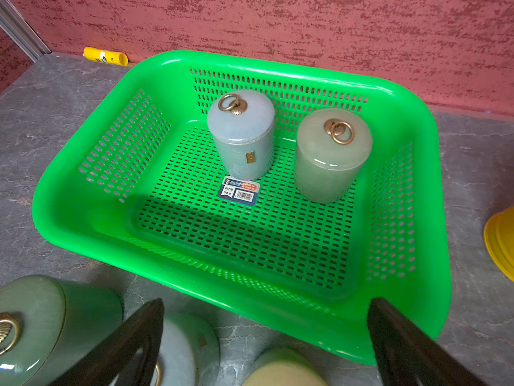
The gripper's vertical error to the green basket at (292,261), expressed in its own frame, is 10.3 centimetres down.
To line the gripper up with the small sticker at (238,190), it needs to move 3.4 centimetres to the left.
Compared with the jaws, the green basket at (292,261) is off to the right.
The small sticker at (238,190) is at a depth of 30.6 centimetres.
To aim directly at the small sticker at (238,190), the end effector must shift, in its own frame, down.
